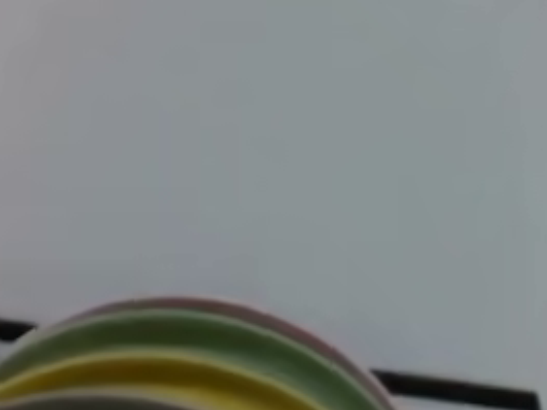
> Depth to the shelf located at [506, 396], please. Use millimetres. Roughly is fine.
595
> depth of the point at [529, 42]
Use millimetres. Roughly is fine.
523
> Estimate depth: the point at [56, 44]. Use millimetres. Roughly is fine.
536
> Does the point at [29, 149] sit beyond the 200 millimeters mark from the camera? (Y/N)
Y.
> In three-dimensional space, how far apart are the point at [149, 71] and the point at [147, 392]? Use millimetres. Roughly is fine.
194
